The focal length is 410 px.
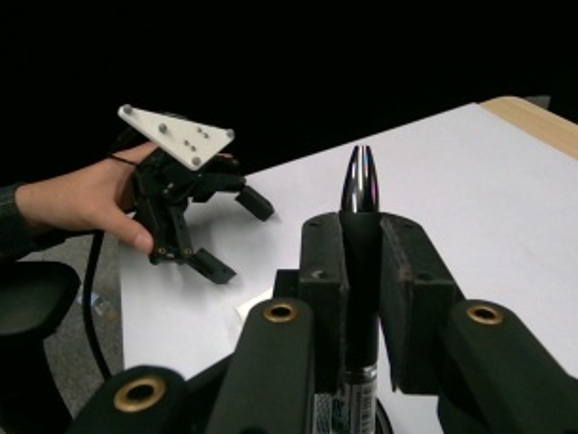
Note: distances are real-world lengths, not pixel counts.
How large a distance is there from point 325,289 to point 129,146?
38.5 centimetres

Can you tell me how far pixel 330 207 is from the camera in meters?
0.444

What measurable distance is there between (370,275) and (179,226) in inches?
11.42

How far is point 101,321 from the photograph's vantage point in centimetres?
120.7

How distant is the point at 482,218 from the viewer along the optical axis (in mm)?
394

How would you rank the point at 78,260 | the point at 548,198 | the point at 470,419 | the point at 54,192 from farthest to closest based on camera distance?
the point at 78,260, the point at 548,198, the point at 54,192, the point at 470,419

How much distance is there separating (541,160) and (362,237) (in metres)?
0.446

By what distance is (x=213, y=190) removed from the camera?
0.420 metres

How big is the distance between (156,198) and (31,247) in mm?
129

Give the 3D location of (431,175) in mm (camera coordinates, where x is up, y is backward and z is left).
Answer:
(48, -461, -163)

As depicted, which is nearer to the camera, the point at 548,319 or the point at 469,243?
the point at 548,319

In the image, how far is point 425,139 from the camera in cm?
51.9

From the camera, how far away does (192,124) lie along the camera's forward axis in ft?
1.144

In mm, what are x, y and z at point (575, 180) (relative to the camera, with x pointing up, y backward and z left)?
(38, -414, -304)

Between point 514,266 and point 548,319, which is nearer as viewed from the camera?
point 548,319

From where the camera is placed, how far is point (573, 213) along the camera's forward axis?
1.245ft

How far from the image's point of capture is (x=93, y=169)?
379mm

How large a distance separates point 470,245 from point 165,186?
11.10 inches

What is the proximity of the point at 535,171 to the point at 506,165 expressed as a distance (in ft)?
0.098

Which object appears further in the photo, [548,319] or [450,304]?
[548,319]

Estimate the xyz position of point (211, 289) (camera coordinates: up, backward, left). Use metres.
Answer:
(-0.066, -0.384, 0.070)

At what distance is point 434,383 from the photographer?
0.242 feet

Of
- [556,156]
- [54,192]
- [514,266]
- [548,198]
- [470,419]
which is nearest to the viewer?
[470,419]
